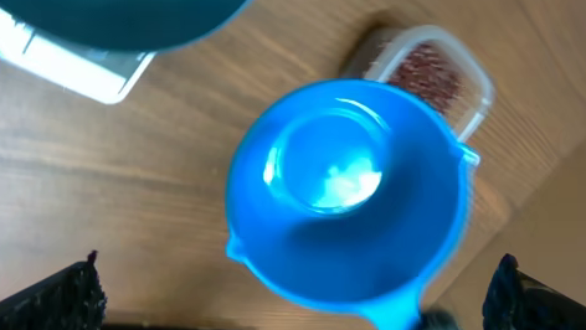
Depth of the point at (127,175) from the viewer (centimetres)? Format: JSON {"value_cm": 37.4}
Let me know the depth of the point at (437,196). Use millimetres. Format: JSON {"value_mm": 157}
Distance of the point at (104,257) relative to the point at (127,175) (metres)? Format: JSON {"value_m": 0.102}
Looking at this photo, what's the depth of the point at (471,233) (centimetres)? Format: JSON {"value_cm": 73.9}
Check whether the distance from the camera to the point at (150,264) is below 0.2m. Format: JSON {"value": false}
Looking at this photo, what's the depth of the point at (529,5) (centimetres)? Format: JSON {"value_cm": 47.2}
